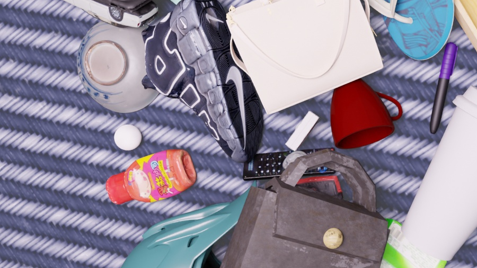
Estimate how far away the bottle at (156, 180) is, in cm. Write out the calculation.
Opposite edges: (107, 193), (193, 164)
True span ≈ 14.1 cm
Apparent span = √((193 − 107)² + (193 − 164)²) = 91 px
Focal length ≈ 490 px
Depth = focal length × true span ÷ apparent span = 490 × 14.1 ÷ 91 = 75.9 cm
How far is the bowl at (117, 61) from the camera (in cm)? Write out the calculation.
Opposite edges: (118, 26), (118, 112)
True span ≈ 13.1 cm
Apparent span = 112 − 26 = 86 px
Depth = focal length × true span ÷ apparent span = 490 × 13.1 ÷ 86 = 74.6 cm
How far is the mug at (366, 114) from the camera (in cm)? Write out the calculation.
Opposite edges: (330, 113), (402, 113)
True span ≈ 10.3 cm
Apparent span = 402 − 330 = 72 px
Depth = focal length × true span ÷ apparent span = 490 × 10.3 ÷ 72 = 70.1 cm
